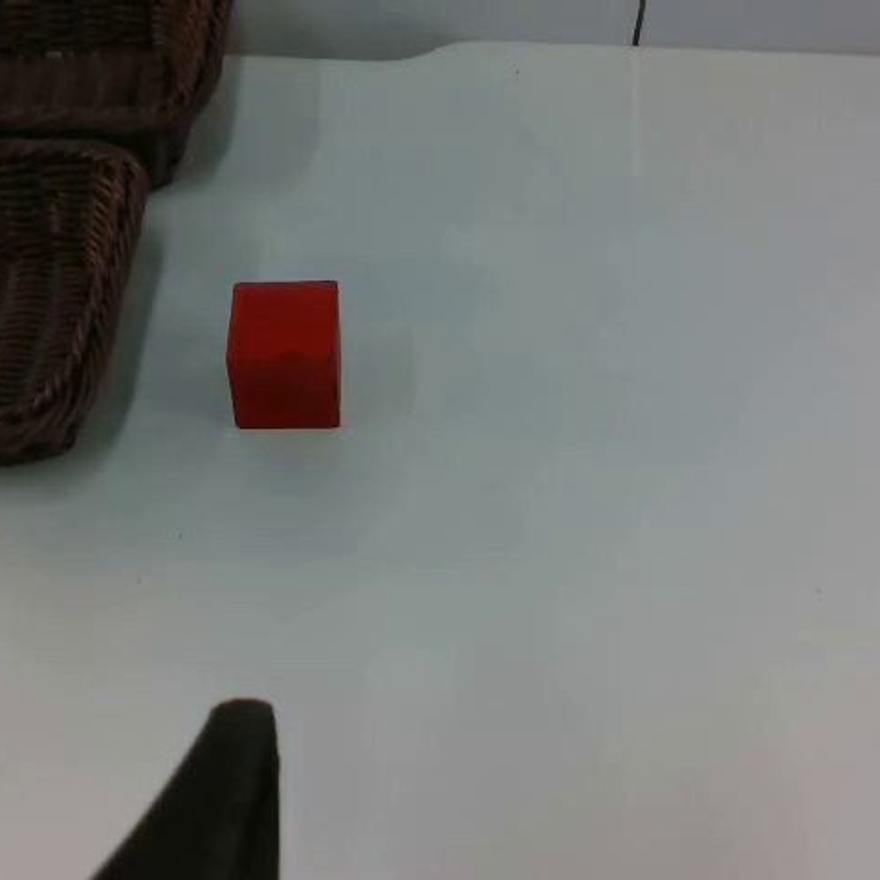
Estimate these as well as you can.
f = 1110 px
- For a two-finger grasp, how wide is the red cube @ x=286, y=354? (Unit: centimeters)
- I'd estimate 4.9 cm.
